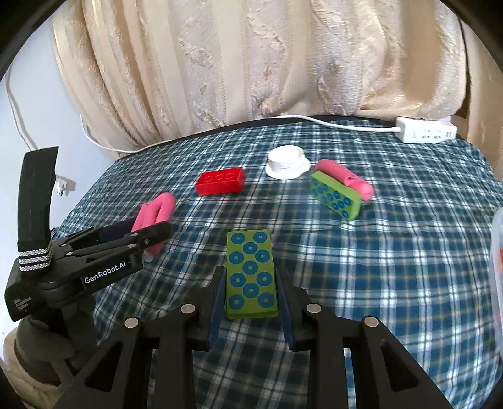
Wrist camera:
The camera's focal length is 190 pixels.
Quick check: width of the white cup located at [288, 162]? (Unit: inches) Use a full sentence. The breadth of the white cup located at [288, 162] is about 2.0 in.
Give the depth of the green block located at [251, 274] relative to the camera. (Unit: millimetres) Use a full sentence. The estimated depth of the green block located at [251, 274] from the camera is 115 mm.
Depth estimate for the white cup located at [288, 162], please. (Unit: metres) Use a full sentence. The camera sees the white cup located at [288, 162] at a depth of 0.245 m.
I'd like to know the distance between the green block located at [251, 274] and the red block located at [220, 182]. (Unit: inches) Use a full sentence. From the green block located at [251, 274] to the red block located at [220, 182] it is 6.5 in.
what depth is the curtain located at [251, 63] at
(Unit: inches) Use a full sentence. Relative to the camera, the curtain located at [251, 63] sits at a depth of 12.7 in.
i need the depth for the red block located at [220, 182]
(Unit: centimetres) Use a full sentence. From the viewpoint of this photo, the red block located at [220, 182] is 25.1 cm away.
